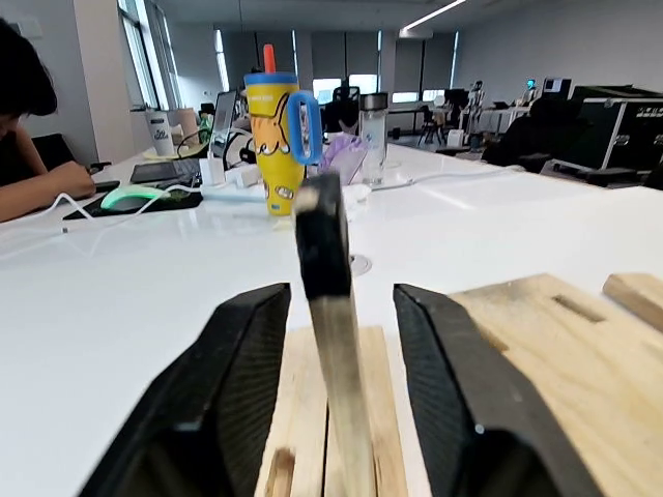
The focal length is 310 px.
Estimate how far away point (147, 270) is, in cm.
37.2
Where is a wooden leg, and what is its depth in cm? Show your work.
Pixel: (336, 341)
Edges: (315, 338), (357, 333)
Size in pixels = √((357 - 315)² + (338 - 333)²) = 42 px
Actual size ≈ 1.1 cm
Depth = focal length · actual size / size in pixels = 310 · 1.1 / 42 = 8.1 cm
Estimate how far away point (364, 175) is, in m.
0.737
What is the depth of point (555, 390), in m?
0.164
